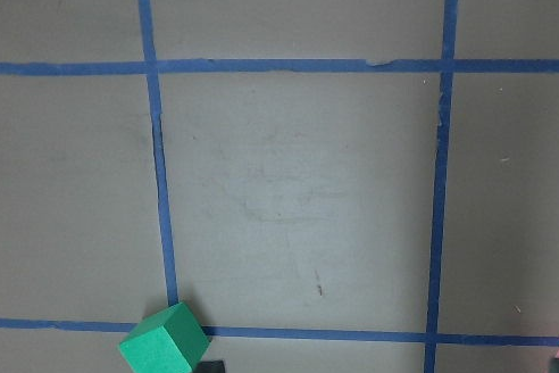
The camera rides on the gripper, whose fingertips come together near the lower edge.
[INFO] remaining stroke from fingertips to the green cube: 26.9 cm
[INFO] required lateral move for the green cube: left
